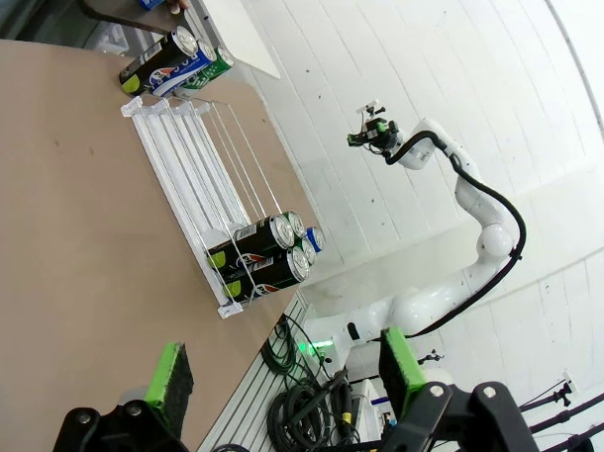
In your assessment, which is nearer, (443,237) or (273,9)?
(273,9)

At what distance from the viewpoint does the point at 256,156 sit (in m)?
0.925

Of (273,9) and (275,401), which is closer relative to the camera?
(275,401)

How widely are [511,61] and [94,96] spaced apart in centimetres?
206.6

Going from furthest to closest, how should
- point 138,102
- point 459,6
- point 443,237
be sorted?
point 443,237 > point 459,6 > point 138,102

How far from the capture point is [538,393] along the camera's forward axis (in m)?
2.366

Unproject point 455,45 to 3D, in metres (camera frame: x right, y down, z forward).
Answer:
(0.862, -1.013, 1.705)

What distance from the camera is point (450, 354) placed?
7.900 ft

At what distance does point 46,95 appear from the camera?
0.359 meters

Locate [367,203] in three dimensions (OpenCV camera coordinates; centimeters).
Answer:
(39.1, -13.6, 211.0)

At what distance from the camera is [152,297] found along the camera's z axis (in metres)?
0.435

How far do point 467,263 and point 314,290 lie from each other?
3.377 ft

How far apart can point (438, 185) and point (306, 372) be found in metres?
1.406

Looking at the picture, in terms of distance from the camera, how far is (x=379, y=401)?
4.002ft

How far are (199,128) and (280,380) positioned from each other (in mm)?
667

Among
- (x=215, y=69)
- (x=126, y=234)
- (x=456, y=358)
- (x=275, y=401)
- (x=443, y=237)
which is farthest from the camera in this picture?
(x=456, y=358)

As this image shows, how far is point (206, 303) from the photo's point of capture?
534 mm

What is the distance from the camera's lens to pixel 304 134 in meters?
2.061

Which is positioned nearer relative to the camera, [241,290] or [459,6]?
[241,290]

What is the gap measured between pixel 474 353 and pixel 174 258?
100.43 inches

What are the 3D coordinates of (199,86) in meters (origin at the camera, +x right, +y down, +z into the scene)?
(-0.205, -0.281, 0.666)

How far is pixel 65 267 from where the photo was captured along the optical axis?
1.080 feet

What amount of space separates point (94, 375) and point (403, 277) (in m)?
2.093
